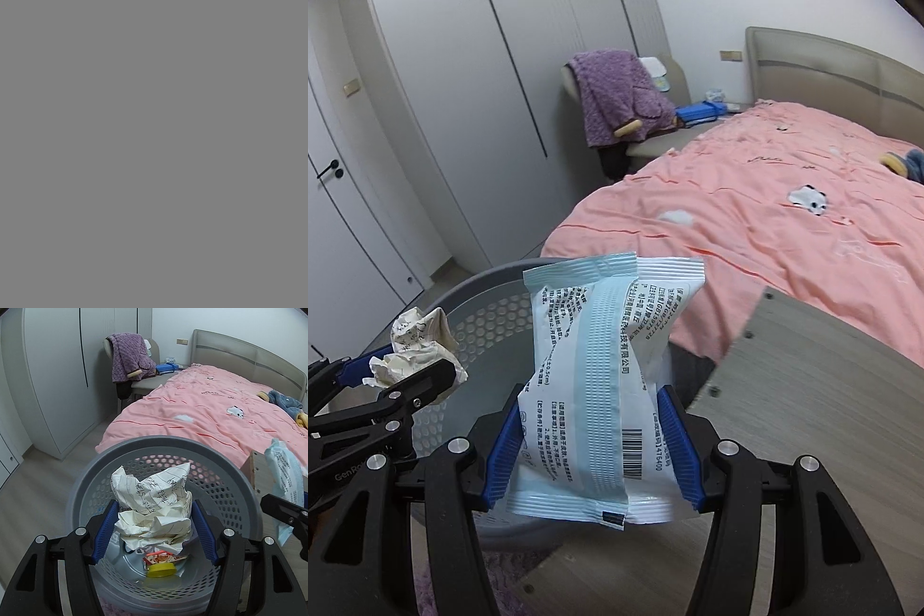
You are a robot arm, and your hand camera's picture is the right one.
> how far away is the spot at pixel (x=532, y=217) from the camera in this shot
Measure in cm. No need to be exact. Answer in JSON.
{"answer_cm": 136}
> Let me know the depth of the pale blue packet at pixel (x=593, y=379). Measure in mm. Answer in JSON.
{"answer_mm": 96}
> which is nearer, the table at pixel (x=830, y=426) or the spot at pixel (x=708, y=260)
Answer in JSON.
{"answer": "table at pixel (x=830, y=426)"}
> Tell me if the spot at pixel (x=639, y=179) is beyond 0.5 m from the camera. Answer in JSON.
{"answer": true}
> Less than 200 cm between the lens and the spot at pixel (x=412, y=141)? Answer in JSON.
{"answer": true}
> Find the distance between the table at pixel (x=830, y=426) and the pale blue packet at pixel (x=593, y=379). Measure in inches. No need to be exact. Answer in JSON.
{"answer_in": 7}
